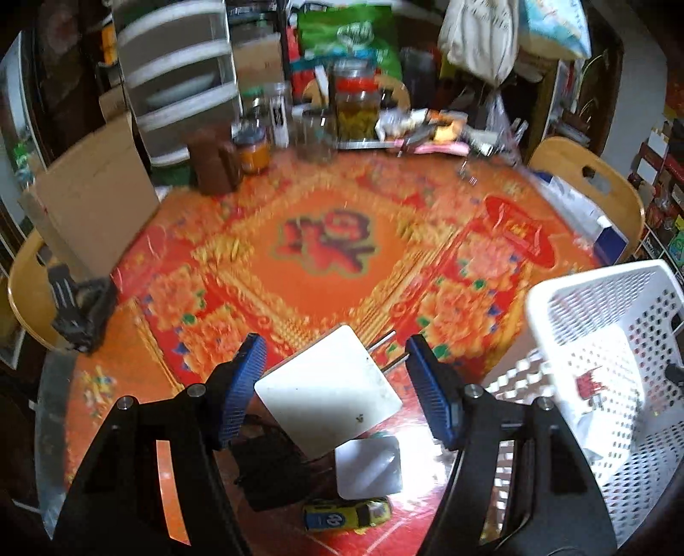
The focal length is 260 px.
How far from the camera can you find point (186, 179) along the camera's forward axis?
47.0 centimetres

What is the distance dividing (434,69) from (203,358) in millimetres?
1240

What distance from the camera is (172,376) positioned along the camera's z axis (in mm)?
218

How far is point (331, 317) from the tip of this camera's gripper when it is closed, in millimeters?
134

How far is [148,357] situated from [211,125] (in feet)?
1.31

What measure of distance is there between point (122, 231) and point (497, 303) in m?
0.56

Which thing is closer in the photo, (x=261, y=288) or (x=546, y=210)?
(x=261, y=288)

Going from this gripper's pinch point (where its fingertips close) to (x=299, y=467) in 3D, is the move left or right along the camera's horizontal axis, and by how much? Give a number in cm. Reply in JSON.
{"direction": "left", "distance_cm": 2.4}

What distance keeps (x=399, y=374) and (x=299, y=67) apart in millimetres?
1024

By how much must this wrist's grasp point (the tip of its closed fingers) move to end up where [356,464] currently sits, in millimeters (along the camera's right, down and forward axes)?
(15, 98, 11)

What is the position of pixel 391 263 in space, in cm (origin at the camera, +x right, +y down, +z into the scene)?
(6.7, -0.7, 30.7)

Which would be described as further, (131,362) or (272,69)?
(272,69)

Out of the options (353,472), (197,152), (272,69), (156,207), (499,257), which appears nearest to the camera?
(353,472)

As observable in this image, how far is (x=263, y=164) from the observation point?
46.6 centimetres

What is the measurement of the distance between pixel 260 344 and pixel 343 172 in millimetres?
404

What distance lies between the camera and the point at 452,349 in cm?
23.1

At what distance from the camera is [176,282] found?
30.1cm

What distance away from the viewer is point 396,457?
0.470ft

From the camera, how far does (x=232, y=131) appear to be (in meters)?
0.44

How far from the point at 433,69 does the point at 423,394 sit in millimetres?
1221

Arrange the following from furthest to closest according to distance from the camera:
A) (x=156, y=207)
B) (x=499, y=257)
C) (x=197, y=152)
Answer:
(x=156, y=207)
(x=197, y=152)
(x=499, y=257)

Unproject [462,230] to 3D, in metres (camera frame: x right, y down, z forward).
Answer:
(0.182, -0.056, 0.342)

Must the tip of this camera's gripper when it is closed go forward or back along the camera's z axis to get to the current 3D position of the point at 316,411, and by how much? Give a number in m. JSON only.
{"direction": "back", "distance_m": 0.029}

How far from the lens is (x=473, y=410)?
6.3cm

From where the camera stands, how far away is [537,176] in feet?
1.53

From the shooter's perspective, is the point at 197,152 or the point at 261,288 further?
the point at 197,152

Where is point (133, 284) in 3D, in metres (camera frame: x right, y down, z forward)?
(-0.294, 0.022, 0.301)
